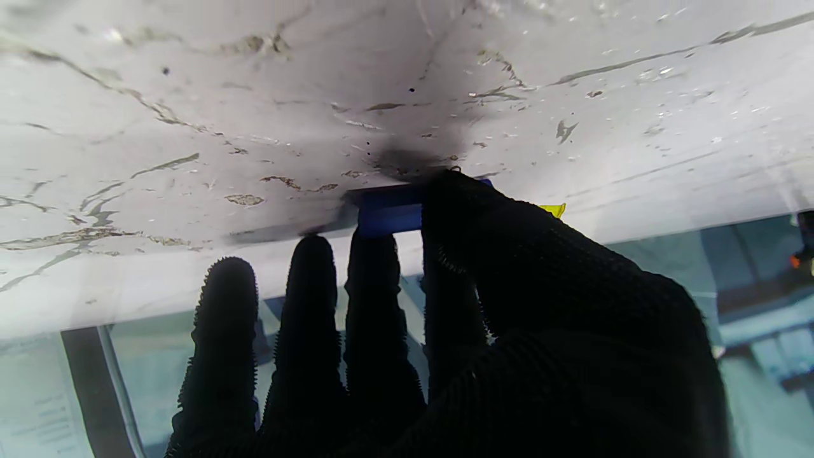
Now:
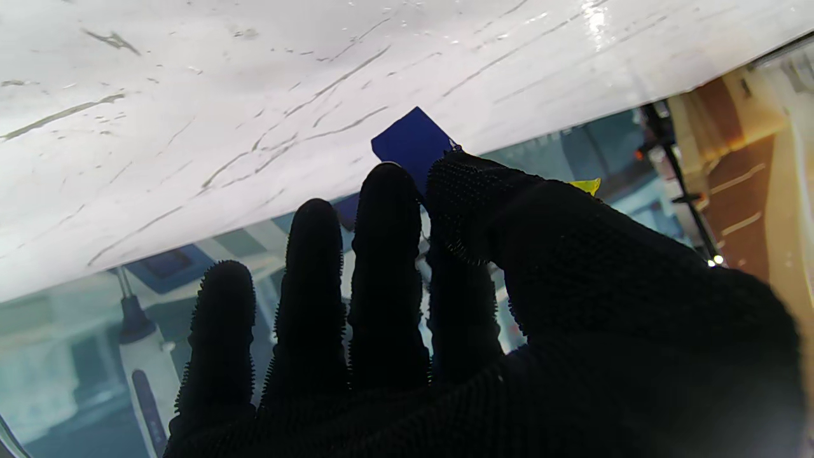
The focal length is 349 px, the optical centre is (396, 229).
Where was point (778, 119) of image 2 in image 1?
out of view
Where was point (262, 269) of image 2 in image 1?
hidden
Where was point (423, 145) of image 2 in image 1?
moved
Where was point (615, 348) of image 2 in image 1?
on the gripper
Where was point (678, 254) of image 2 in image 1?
on the gripper
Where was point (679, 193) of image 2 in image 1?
out of view
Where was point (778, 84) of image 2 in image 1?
out of view
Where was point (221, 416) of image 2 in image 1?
on the gripper
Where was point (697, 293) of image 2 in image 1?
on the gripper
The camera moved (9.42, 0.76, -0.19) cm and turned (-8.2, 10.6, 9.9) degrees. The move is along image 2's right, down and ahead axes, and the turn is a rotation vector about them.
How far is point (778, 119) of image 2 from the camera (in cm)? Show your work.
Same point in image 1: out of view, so can't triangulate
Depth by eye ≈ 116.7 cm
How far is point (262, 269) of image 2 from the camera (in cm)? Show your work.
Same point in image 1: hidden, so can't triangulate
Depth by eye ≈ 52.0 cm
